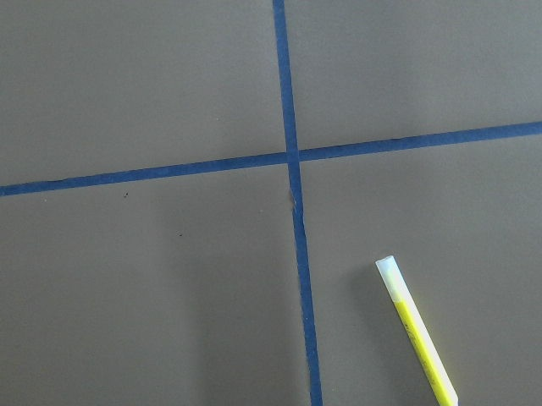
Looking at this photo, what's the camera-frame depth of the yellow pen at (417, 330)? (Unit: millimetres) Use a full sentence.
In this image, the depth of the yellow pen at (417, 330) is roughly 324 mm.

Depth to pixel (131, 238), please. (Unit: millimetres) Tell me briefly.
The image puts pixel (131, 238) at a depth of 366 mm.

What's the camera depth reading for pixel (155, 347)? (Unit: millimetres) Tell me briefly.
The image puts pixel (155, 347) at a depth of 362 mm.

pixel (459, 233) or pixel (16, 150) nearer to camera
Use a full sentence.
Of pixel (459, 233) and pixel (16, 150), nearest the camera position is pixel (459, 233).

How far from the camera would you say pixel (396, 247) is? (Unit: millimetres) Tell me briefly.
The depth of pixel (396, 247) is 334 mm.

